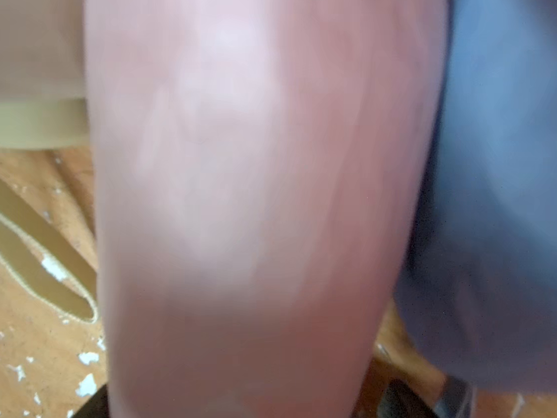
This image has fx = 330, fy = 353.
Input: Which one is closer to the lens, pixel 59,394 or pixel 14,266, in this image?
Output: pixel 14,266
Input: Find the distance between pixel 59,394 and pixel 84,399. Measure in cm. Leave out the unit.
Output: 1.1
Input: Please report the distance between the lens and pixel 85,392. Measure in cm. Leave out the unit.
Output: 13.3
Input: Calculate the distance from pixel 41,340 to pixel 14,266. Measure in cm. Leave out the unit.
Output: 3.7
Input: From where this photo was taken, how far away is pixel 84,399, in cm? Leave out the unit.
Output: 13.4
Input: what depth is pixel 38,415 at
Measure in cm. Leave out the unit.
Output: 14.1
